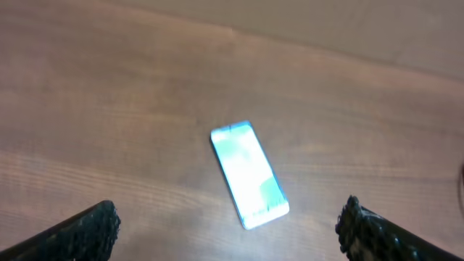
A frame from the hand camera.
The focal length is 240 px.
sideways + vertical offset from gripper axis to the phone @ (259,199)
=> right 4 cm, down 17 cm
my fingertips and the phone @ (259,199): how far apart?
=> 27 cm
